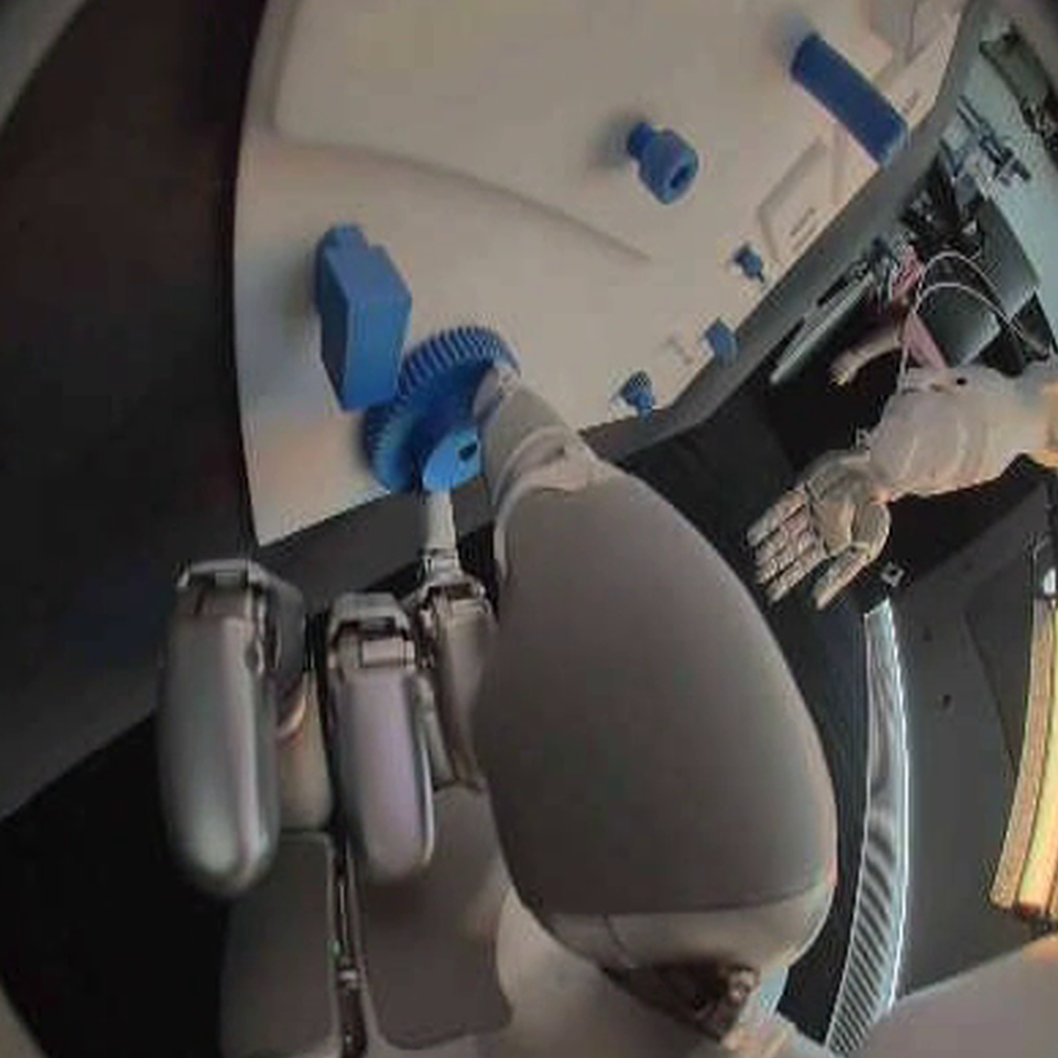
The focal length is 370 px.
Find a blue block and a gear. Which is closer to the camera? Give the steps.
Blue block: at (364, 301), depth: about 5.4 cm
Gear: at (426, 437), depth: about 11.5 cm
Comparison: 5.4 < 11.5
Answer: blue block
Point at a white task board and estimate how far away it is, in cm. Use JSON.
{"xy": [508, 170], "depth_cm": 6.6}
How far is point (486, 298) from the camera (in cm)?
10.6
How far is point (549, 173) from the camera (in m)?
0.072
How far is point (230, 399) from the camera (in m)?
0.077
